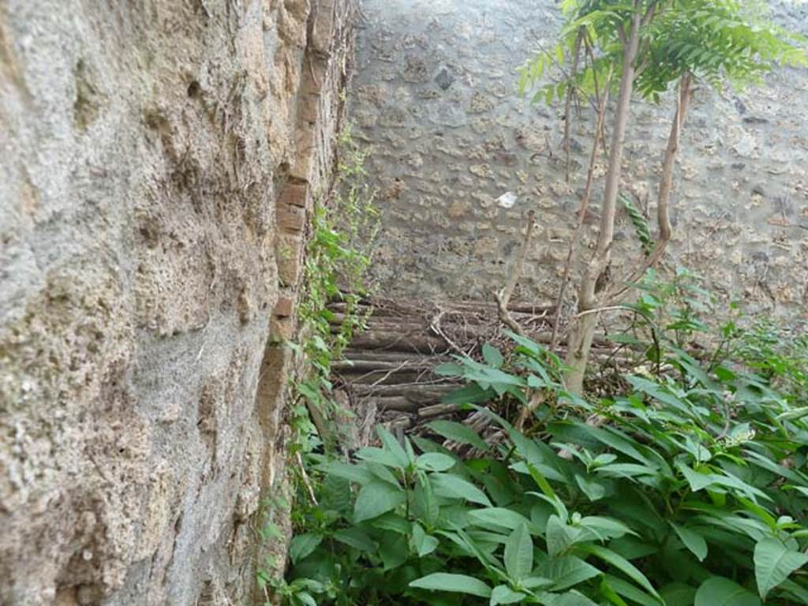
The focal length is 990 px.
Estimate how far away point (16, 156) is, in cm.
164.4
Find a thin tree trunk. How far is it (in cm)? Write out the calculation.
Pixel: (607, 216)
Opposite edges: (574, 391), (636, 3)
Span in the image = √((636 - 574)² + (391 - 3)²) = 393 px
Actual span ≈ 190.0 cm
Depth = focal length · actual span / span in the image = 990 · 190.0 / 393 = 478.6 cm
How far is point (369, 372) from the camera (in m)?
5.305
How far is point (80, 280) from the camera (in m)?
1.774
